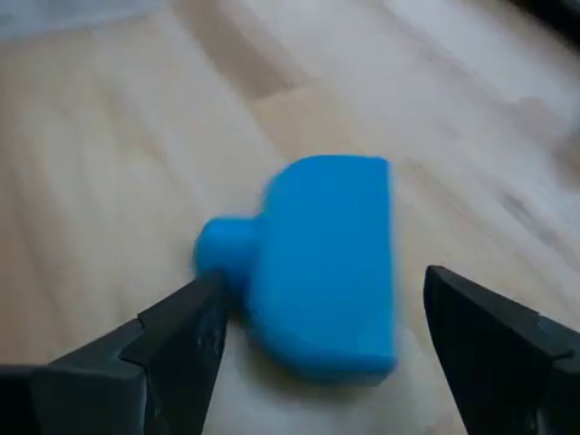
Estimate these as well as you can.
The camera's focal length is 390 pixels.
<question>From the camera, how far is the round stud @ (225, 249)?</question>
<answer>It's 11.3 centimeters away.</answer>
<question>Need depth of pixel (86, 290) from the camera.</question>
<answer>The depth is 12.8 centimeters.</answer>
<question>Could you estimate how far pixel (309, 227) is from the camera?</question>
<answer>I'd say 11.3 centimeters.</answer>
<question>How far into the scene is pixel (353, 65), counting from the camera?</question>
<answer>The camera is 21.8 centimeters from pixel (353, 65).</answer>
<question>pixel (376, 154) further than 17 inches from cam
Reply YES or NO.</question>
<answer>NO</answer>
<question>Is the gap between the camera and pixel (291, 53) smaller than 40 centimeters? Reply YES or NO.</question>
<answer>YES</answer>
